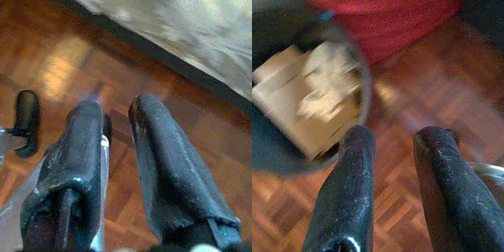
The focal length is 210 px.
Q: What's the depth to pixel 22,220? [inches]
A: 2.5 inches.
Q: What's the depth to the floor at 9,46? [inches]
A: 23.6 inches.
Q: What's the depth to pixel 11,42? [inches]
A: 23.4 inches.
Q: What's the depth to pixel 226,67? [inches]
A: 15.7 inches.
